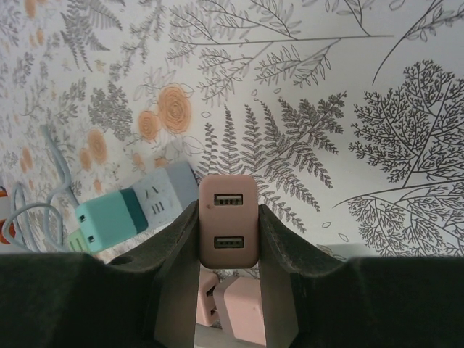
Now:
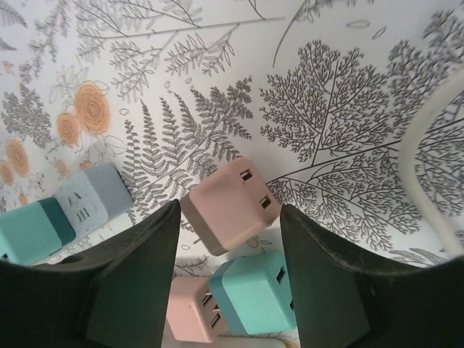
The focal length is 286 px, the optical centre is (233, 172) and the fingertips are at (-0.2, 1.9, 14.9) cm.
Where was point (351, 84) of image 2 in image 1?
[463, 108]
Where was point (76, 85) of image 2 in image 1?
[162, 86]
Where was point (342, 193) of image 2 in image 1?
[435, 219]
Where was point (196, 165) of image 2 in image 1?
[274, 173]
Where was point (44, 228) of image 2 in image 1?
[122, 217]
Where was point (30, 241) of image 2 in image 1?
[111, 226]
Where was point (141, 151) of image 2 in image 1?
[219, 154]
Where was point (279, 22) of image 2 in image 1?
[386, 39]
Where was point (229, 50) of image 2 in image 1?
[325, 64]
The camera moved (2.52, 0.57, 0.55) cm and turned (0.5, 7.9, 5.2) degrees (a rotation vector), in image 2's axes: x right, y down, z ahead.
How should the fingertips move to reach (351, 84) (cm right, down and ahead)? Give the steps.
Same point in image 1: (463, 108)
Lens distortion: small
Corrected for the turn = (463, 108) rotated by (-0.5, -7.9, -5.2) degrees = (398, 99)
Disparity in x = 398 - 351 = 47 px
Pixels from centre = 398 - 233 = 165 px
Depth = (focal length * move right - pixels from centre * move ahead) / disparity = (286 * 2.52 - 165 * 0.55) / 47 = (720.72 - 90.75) / 47 = 629.97 / 47 = 13.4 cm
Right of the camera = (x - centre x) * depth / focal length = (351 - 233) * 13.4 / 286 = 5.5 cm
Down from the camera = (y - centre y) * depth / focal length = (84 - 172) * 13.4 / 286 = -4.1 cm
Offset = (right, down, depth) - fingertips = (5.5, -4.1, 13.4) - (-0.2, 1.9, 14.9) = (5.7, -6.0, -1.5) cm
Between the fingers? no
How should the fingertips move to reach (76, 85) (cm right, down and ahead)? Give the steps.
Same point in image 1: (162, 86)
Lens distortion: small
Corrected for the turn = (162, 86) rotated by (-0.5, -7.9, -5.2) degrees = (111, 94)
Disparity in x = 111 - 76 = 35 px
Pixels from centre = 111 - 233 = -122 px
Depth = (focal length * move right - pixels from centre * move ahead) / disparity = (286 * 2.52 - (-122) * 0.55) / 35 = (720.72 - (-67.1)) / 35 = 787.82 / 35 = 22.5 cm
Right of the camera ~ -12.5 cm
Down from the camera ~ -6.9 cm
Offset = (right, down, depth) - fingertips = (-12.5, -6.9, 22.5) - (-0.2, 1.9, 14.9) = (-12.3, -8.8, 7.6) cm
Between the fingers? no
